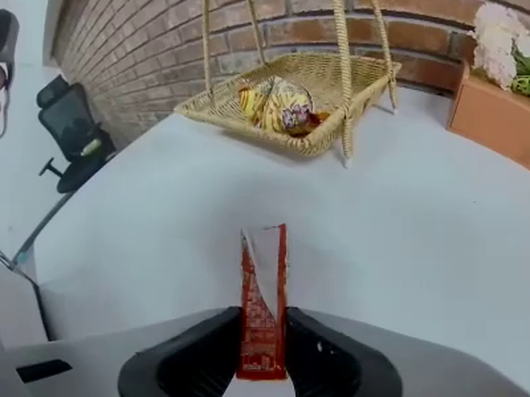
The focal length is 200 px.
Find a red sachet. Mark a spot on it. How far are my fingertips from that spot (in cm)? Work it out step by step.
Where the fingertips would meet: at (251, 306), depth ≈ 10.7 cm
Red sachet: at (263, 246), depth ≈ 11.4 cm
Ahead = object depth − fingertip depth = 11.4 − 10.7 = 0.7 cm
Right of the fingertips ≈ 0.6 cm
Down from the fingertips ≈ -3.3 cm
Distance = √(ahead² + right² + down²) = √(0.7² + 0.6² + (-3.3)²) = 3.4 cm
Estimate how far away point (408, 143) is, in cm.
19.4
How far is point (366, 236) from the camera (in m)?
0.140
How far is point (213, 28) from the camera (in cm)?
39.9
